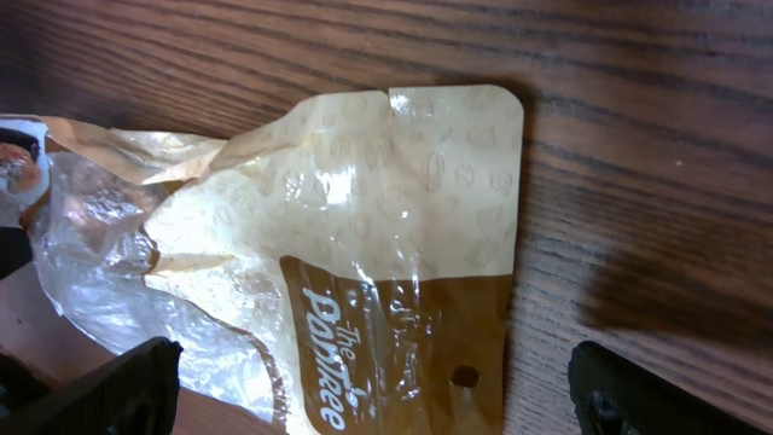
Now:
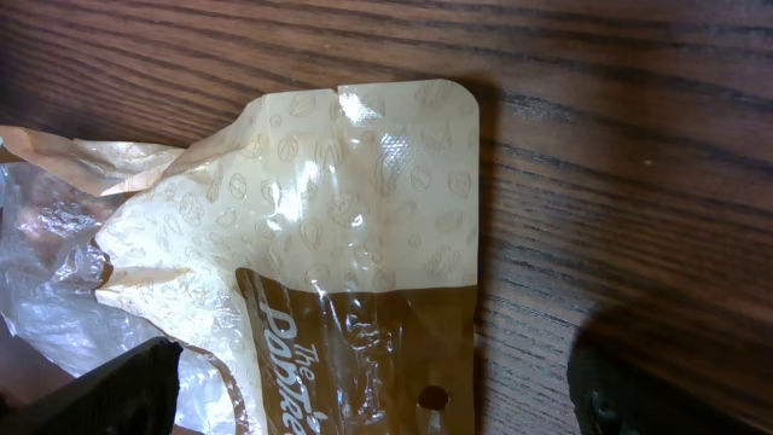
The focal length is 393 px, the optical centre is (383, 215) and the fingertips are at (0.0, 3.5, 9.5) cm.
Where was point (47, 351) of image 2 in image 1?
[92, 330]
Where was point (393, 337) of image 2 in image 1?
[432, 321]
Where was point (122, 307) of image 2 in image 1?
[169, 291]
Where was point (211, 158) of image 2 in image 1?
[262, 154]
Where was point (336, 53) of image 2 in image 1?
[377, 52]
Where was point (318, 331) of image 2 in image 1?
[361, 315]
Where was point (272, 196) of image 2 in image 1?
[324, 191]
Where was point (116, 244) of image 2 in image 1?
[165, 232]
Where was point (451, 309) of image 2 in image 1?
[486, 296]
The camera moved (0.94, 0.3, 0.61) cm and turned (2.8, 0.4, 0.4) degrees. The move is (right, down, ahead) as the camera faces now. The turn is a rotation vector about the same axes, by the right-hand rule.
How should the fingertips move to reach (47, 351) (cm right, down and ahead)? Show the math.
Match in image 1: (92, 330)
Lens distortion: small
Without the rotation = (92, 330) rotated by (-2.8, -0.4, -0.4) degrees = (84, 354)
Shift in x = 84 - 47 = 37 px
Pixels from centre = 84 - 383 = -299 px
Depth = (focal length · move right - pixels from centre · move ahead) / shift = (393 · 0.94 - (-299) · 0.61) / 37 = (369.42 - (-182.39)) / 37 = 551.81 / 37 = 14.9 cm
Right of the camera ≈ -12.9 cm
Down from the camera ≈ 5.2 cm
From the fingertips = (right, down, depth) - fingertips = (-12.9, 5.2, 14.9) - (0.0, 3.5, 9.5) = (-12.9, 1.7, 5.4) cm
Would the fingertips close on that exact spot? no
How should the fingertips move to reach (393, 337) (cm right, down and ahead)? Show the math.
Match in image 1: (432, 321)
Lens distortion: small
Without the rotation = (432, 321) rotated by (-2.8, -0.4, -0.4) degrees = (431, 341)
Shift in x = 431 - 393 = 38 px
Pixels from centre = 431 - 383 = 48 px
Depth = (focal length · move right - pixels from centre · move ahead) / shift = (393 · 0.94 - 48 · 0.61) / 38 = (369.42 - 29.28) / 38 = 340.14 / 38 = 9.0 cm
Right of the camera = (x - centre x) · depth / focal length = (393 - 383) · 9.0 / 393 = 0.2 cm
Down from the camera = (y - centre y) · depth / focal length = (337 - 215) · 9.0 / 393 = 2.8 cm
From the fingertips = (right, down, depth) - fingertips = (0.2, 2.8, 9.0) - (0.0, 3.5, 9.5) = (0.2, -0.7, -0.5) cm
Would the fingertips close on that exact spot? yes
